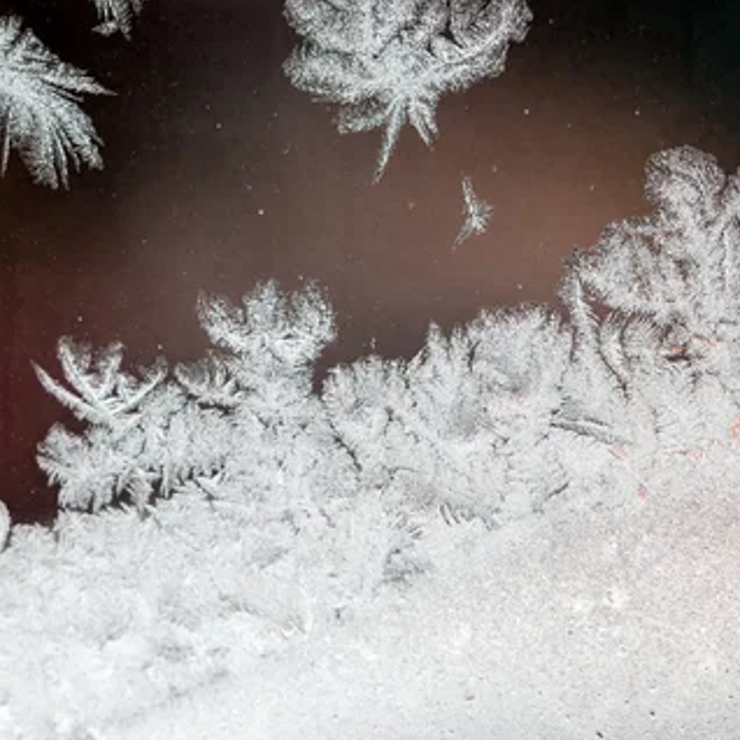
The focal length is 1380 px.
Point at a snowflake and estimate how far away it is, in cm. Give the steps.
Position in the image: (396, 36)
Edges: (289, 57), (529, 19)
Size in the image = √((529 − 289)² + (57 − 19)²) = 243 px
Physical size ≈ 1.4 cm
Distance = focal length × physical size ÷ size in the image = 1380 × 1.4 ÷ 243 = 8.0 cm
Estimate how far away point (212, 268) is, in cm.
8.2
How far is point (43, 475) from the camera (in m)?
0.082
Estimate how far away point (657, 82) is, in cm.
7.9
